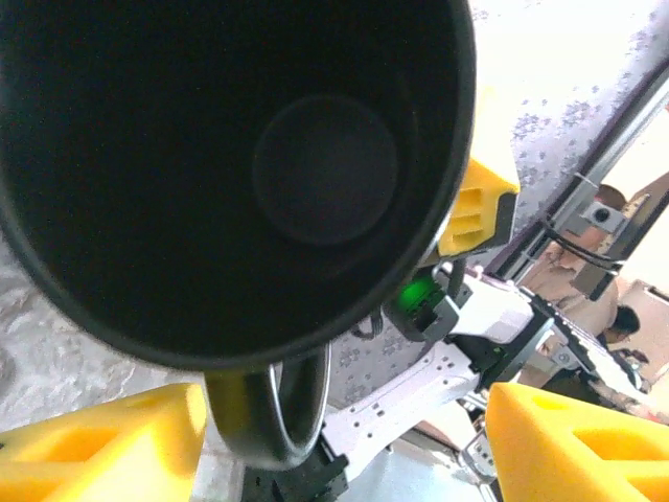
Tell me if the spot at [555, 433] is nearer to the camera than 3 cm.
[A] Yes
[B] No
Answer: [B] No
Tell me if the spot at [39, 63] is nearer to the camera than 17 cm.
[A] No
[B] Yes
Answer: [B] Yes
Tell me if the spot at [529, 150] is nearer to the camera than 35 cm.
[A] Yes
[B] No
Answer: [B] No
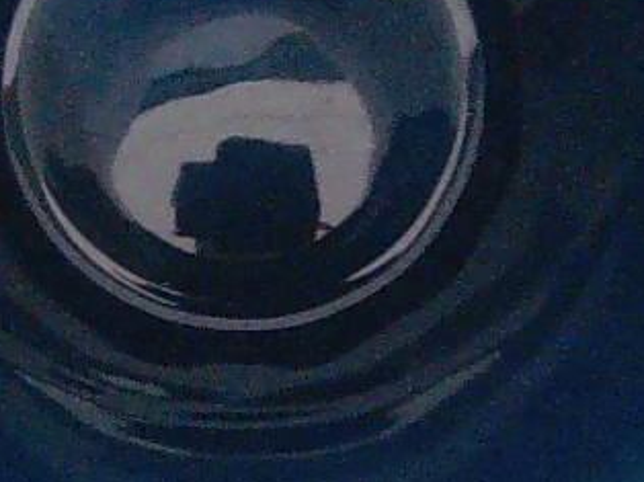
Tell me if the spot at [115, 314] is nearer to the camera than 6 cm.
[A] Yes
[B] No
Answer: [B] No
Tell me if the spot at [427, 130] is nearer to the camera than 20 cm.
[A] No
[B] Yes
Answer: [B] Yes
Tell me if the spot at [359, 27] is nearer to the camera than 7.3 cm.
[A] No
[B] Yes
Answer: [A] No
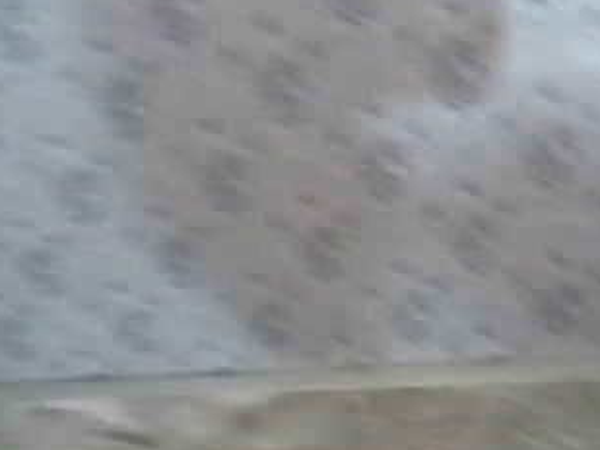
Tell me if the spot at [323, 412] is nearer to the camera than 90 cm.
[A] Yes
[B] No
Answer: [A] Yes
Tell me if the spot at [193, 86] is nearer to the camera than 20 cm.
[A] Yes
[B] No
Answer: [B] No
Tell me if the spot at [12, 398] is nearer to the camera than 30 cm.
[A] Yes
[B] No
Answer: [B] No
